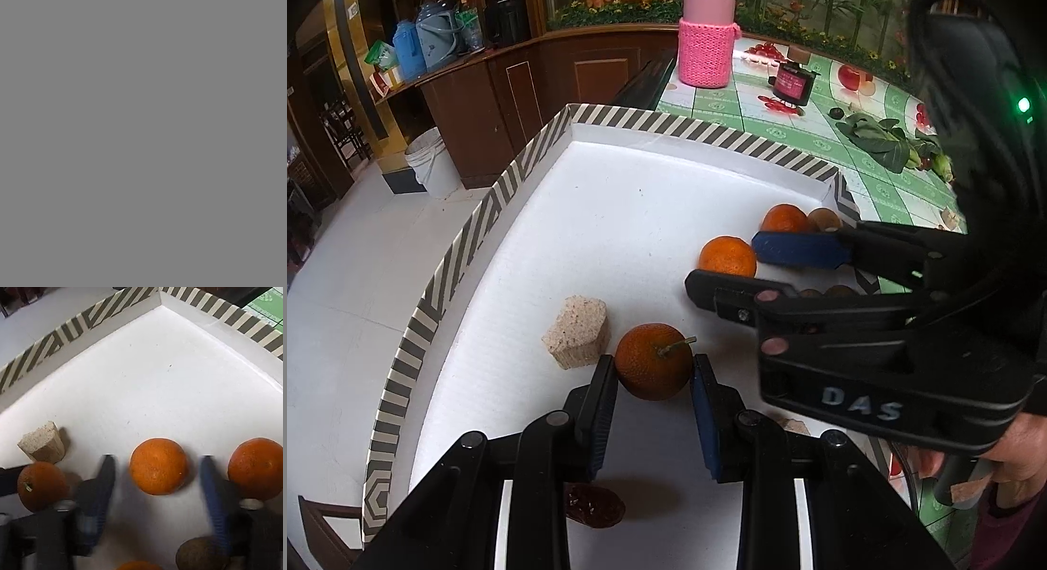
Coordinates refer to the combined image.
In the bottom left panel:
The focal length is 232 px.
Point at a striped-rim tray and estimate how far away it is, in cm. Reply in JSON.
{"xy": [90, 319], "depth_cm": 18.6}
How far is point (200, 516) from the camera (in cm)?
11.2
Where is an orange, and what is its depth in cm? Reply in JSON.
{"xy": [158, 465], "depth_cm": 11.1}
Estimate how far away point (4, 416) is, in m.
0.179
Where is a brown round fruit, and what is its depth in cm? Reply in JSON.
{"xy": [198, 558], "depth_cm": 8.5}
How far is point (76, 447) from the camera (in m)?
0.151
